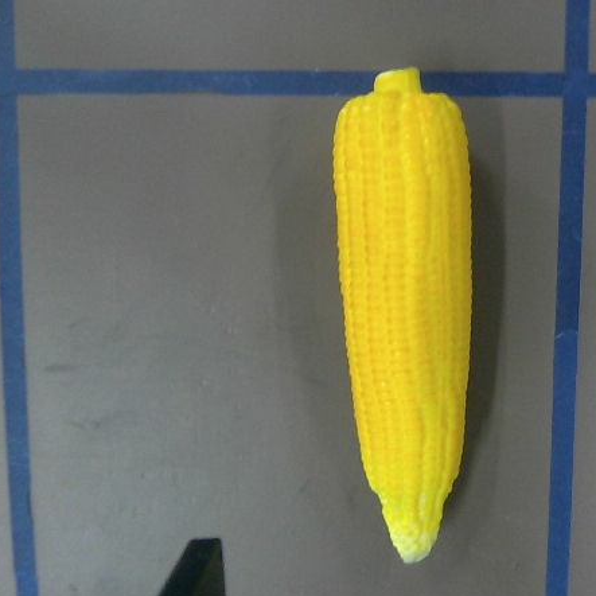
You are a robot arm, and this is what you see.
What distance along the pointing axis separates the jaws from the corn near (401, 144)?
Approximately 2.5 in
